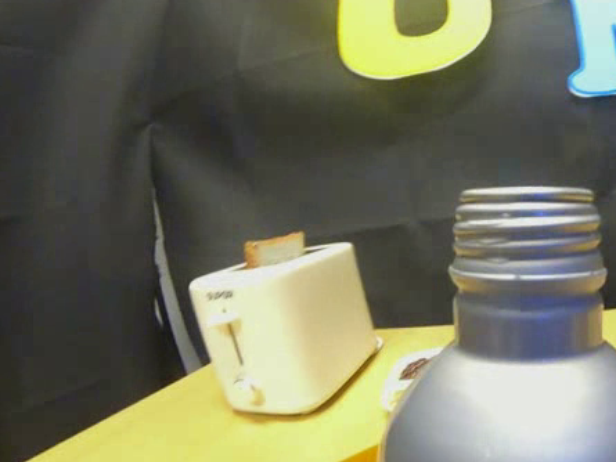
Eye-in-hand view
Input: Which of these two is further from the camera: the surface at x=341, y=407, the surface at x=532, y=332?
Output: the surface at x=341, y=407
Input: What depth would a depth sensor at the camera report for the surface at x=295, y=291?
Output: 43.7 cm
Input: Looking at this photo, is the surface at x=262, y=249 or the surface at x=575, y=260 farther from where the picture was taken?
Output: the surface at x=262, y=249
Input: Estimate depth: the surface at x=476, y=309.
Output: 7.6 cm
